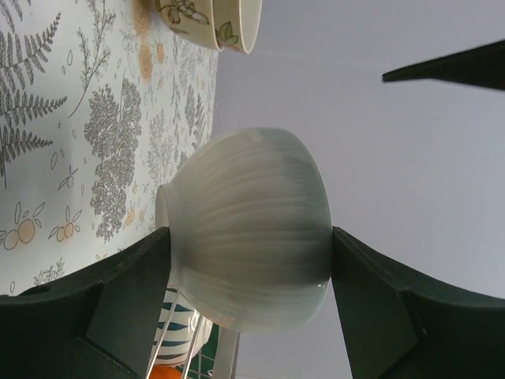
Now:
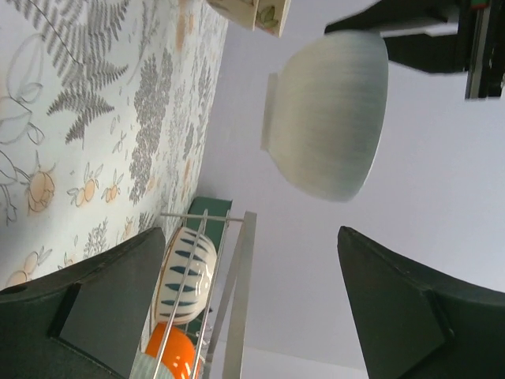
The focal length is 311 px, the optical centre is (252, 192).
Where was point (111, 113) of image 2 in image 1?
[48, 147]
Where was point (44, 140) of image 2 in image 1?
out of view
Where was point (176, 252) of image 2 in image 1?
hidden
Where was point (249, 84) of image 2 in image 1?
[247, 107]
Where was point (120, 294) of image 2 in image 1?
on the gripper
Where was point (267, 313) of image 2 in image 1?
[291, 343]
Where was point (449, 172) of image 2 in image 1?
[471, 175]
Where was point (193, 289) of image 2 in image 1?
[185, 326]
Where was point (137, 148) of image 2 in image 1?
[100, 182]
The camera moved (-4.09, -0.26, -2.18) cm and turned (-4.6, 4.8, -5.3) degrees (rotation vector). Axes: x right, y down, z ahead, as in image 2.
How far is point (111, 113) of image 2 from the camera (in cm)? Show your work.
Match in image 1: (48, 147)
Lens distortion: small
With the camera's turn undone = (48, 147) rotated by (4.6, -4.8, 5.3) degrees = (11, 96)
Shift in x = 11 - 111 = -100 px
Pixels from centre = 11 - 252 = -241 px
Depth = (focal length * move right - pixels from centre * move ahead) / shift = (311 * (-4.09) - (-241) * (-2.18)) / (-100) = (-1271.99 - 525.38) / (-100) = -1797.37 / (-100) = 18.0 cm
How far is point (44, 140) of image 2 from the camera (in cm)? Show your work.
Match in image 1: out of view, so can't triangulate
Depth by eye ~ 12.3 cm
